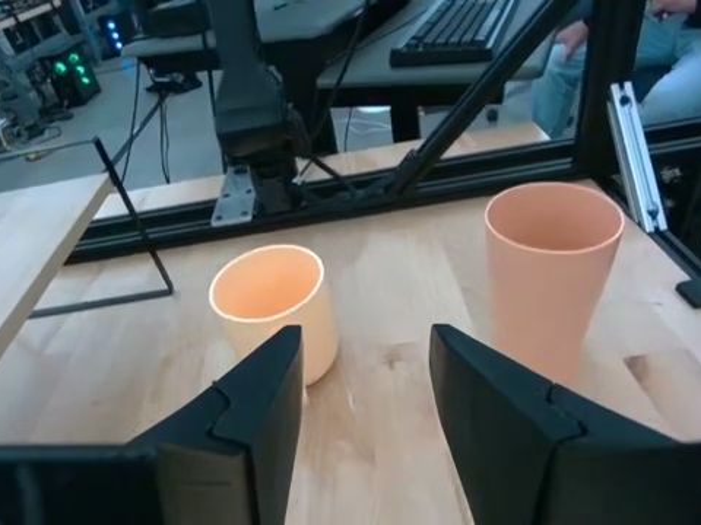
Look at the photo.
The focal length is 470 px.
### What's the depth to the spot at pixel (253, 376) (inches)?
Roughly 3.0 inches.

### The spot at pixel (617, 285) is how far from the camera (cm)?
Roughly 41.4 centimeters.

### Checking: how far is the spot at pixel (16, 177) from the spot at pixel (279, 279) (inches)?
Roughly 141.7 inches.

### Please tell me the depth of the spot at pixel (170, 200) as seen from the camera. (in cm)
Roughly 65.3 centimeters.

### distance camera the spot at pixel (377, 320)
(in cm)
Roughly 42.3 centimeters.

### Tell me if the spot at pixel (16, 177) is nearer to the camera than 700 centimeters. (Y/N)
Y.

